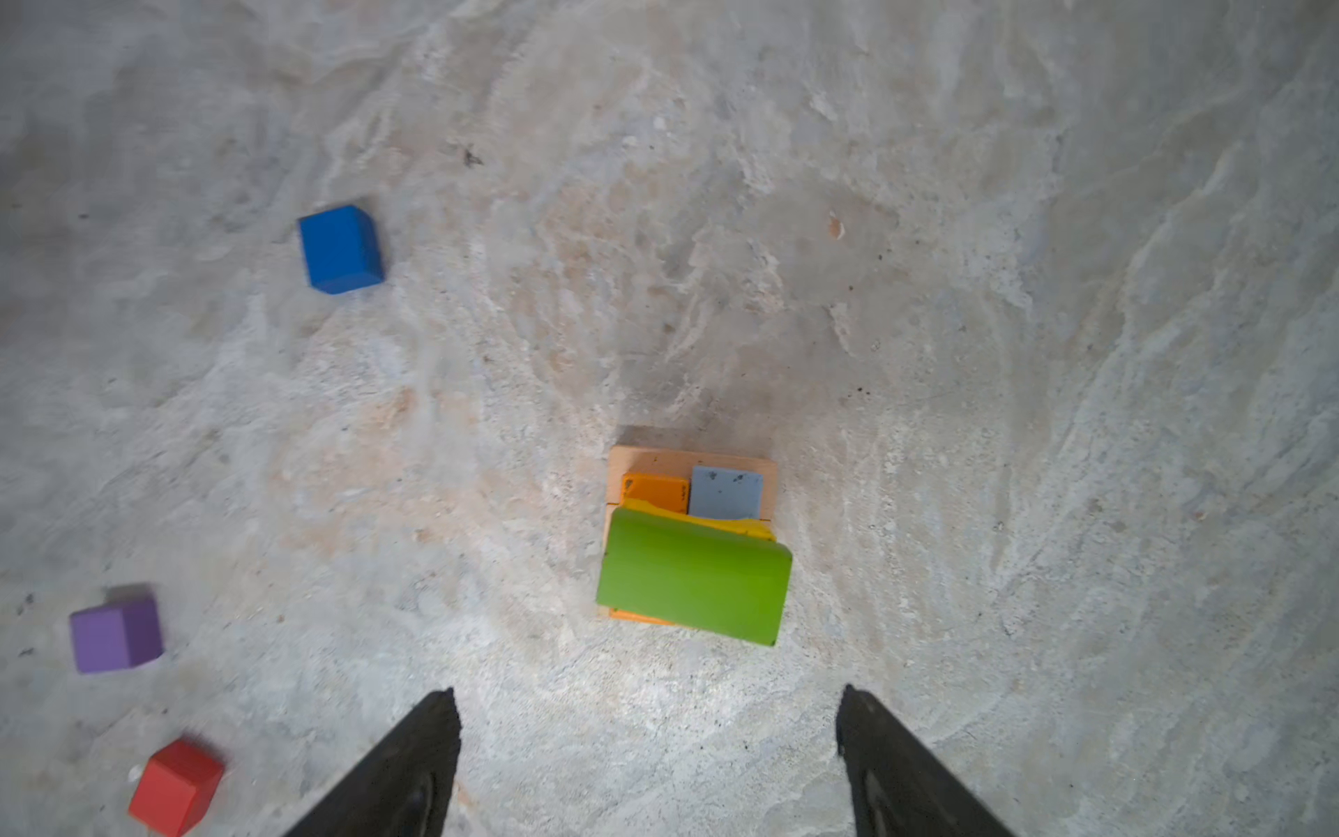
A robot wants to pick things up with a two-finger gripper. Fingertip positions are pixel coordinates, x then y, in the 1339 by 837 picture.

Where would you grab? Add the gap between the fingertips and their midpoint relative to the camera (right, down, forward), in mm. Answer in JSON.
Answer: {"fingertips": [[300, 266], [397, 241]], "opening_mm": 51, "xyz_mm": [-146, -89, 230]}

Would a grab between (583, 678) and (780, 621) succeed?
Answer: No

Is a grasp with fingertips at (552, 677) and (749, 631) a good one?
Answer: No

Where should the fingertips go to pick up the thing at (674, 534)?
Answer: [[596, 497], [786, 611]]

